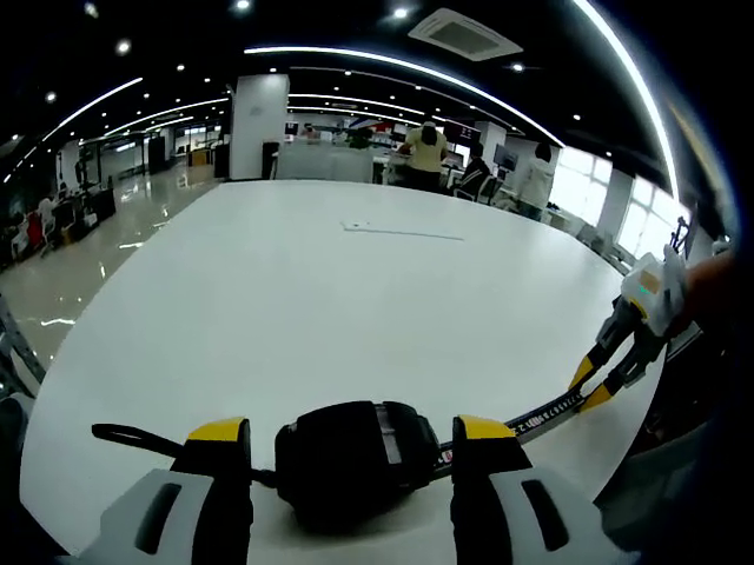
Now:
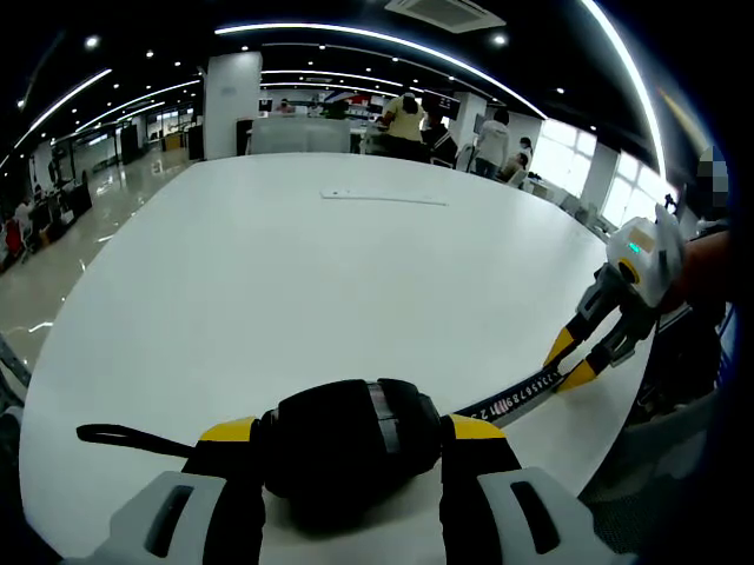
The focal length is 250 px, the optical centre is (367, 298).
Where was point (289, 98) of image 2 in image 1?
[314, 122]
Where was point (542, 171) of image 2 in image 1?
[560, 200]
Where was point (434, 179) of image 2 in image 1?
[454, 211]
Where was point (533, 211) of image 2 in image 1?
[550, 243]
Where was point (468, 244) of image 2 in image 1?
[483, 276]
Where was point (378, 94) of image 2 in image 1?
[401, 122]
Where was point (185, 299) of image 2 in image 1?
[208, 314]
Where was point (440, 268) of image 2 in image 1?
[454, 300]
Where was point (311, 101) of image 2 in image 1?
[336, 127]
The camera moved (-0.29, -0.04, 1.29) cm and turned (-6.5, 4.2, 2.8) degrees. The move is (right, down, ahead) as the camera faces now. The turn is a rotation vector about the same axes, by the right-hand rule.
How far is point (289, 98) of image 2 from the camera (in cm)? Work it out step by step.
Match in image 1: (314, 122)
Lens distortion: too large to triangulate
Depth ≈ 404.1 cm
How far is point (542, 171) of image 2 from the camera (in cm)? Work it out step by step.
Match in image 1: (560, 200)
Lens distortion: too large to triangulate
Depth ≈ 431.5 cm
